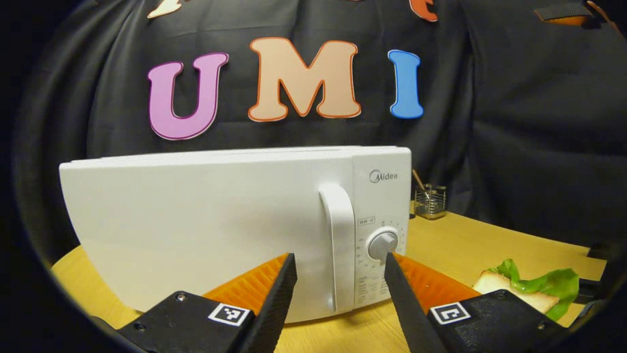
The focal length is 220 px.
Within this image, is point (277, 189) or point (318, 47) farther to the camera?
point (318, 47)

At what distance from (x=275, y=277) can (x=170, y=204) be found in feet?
0.367

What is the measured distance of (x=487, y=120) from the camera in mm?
655

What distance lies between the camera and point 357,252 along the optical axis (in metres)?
0.205

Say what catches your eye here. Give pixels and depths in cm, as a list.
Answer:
- microwave (208, 226): 16.7 cm

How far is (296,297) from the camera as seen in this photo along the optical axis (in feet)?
0.657

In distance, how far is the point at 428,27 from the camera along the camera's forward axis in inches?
24.59

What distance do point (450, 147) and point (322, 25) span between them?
71.8cm

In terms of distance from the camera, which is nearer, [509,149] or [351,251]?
[351,251]

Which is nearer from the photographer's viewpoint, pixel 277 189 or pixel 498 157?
pixel 277 189

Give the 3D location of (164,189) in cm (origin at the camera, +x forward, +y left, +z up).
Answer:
(15.3, 12.6, -1.5)

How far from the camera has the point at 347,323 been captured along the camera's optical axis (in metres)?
0.217

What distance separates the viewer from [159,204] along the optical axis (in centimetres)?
15.4

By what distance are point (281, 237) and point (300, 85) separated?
1.754ft

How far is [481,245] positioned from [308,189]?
42.6 cm

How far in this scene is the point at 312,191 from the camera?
184 millimetres

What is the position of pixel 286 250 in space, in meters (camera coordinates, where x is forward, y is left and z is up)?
(0.187, 0.026, -0.076)

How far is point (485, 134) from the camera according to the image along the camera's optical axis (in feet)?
2.223
